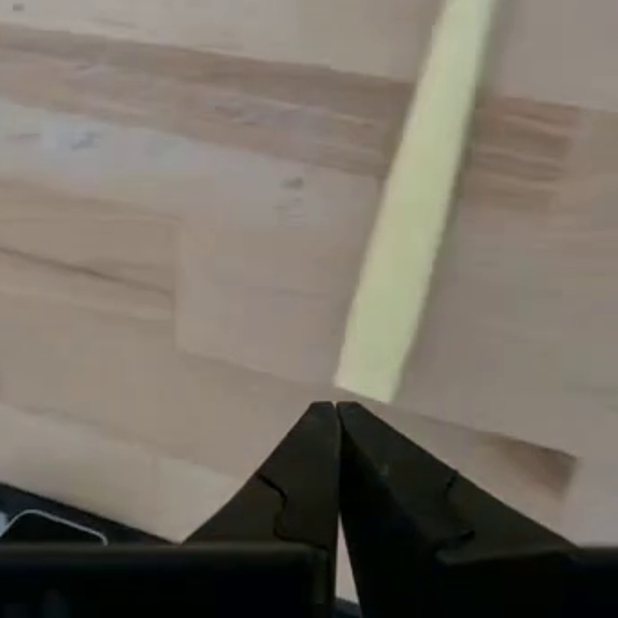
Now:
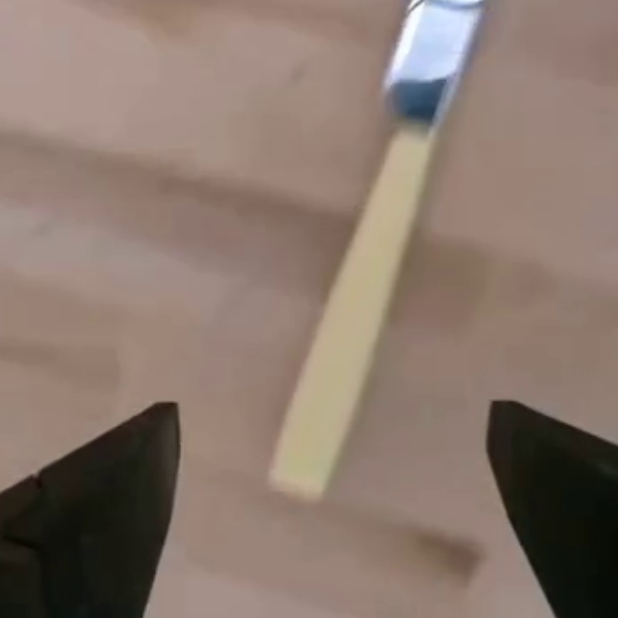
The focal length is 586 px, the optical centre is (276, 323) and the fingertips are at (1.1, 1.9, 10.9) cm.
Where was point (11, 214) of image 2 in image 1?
[57, 124]
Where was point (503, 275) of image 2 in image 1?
[592, 138]
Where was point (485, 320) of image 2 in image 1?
[574, 196]
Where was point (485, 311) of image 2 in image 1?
[573, 185]
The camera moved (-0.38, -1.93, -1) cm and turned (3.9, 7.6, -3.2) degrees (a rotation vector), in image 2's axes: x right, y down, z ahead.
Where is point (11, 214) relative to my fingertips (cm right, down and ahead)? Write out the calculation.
In image 1: (57, 124)
Lens distortion: small
With the camera's turn undone = (57, 124) rotated by (-3.9, -7.6, 3.2) degrees = (-20, 143)
Shift in y = 143 - 214 = -71 px
Pixels from centre = 143 - 323 = -180 px
Depth = (focal length * move down - pixels from centre * move ahead) / shift = (586 * (-1.93) - (-180) * (-1)) / (-71) = (-1130.98 - 180) / (-71) = -1310.98 / (-71) = 18.5 cm
Right of the camera = (x - centre x) * depth / focal length = (11 - 276) * 18.5 / 586 = -8.4 cm
Down from the camera = (y - centre y) * depth / focal length = (214 - 323) * 18.5 / 586 = -3.4 cm
From the fingertips = (right, down, depth) - fingertips = (-8.4, -3.4, 18.5) - (1.1, 1.9, 10.9) = (-9.5, -5.3, 7.6) cm
If I closed now, would that point be between the fingertips? no
